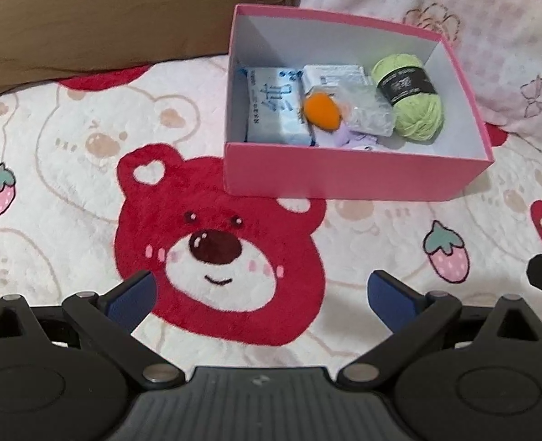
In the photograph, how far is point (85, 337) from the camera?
0.242ft

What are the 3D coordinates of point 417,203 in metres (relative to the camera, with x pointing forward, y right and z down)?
(0.399, 0.183, -0.019)

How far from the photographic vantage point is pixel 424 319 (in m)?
0.082

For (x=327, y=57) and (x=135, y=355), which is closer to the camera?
(x=135, y=355)

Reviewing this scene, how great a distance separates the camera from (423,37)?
1.244 ft

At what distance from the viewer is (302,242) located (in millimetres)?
367

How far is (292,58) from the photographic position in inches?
16.84

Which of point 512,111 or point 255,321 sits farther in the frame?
point 512,111

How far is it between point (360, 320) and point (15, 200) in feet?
1.420

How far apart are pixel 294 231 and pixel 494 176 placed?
0.320m

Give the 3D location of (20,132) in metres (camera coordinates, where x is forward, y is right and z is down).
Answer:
(0.374, -0.354, -0.117)

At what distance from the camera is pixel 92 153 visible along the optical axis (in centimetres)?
37.9

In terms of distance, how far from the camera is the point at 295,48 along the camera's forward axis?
1.348ft

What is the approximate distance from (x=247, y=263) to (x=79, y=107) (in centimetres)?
31.6

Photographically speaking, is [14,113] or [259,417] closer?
[259,417]

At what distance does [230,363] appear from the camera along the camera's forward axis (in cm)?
30.3

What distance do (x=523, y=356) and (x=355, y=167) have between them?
0.887 feet
